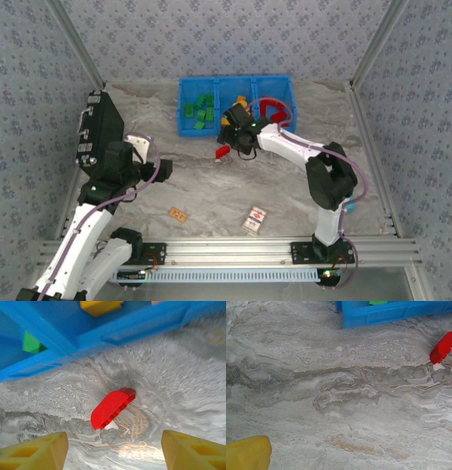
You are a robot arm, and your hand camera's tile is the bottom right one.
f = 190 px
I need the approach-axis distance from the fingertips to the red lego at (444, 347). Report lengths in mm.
Something like 233 mm.
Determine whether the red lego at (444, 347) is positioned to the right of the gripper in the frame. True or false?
true
